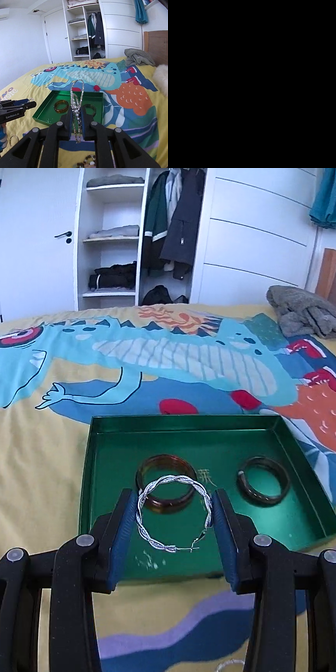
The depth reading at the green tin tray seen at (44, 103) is 37.3 cm.
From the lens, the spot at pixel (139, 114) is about 24.9 cm away.
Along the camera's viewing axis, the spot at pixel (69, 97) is 43.7 cm out.
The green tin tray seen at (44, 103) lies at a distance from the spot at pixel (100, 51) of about 162.0 cm.
